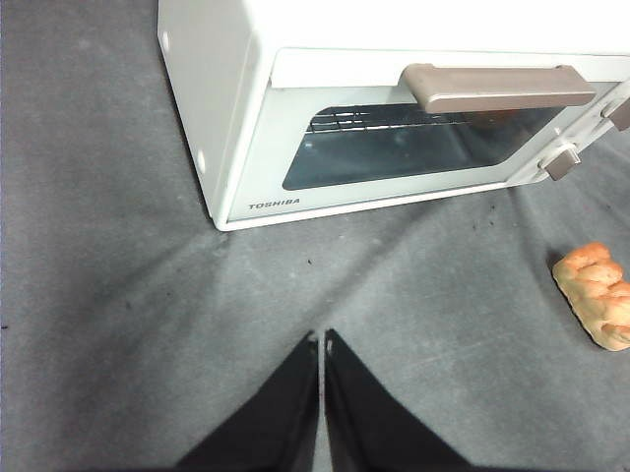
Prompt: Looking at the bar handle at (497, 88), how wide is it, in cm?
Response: About 2.6 centimetres.

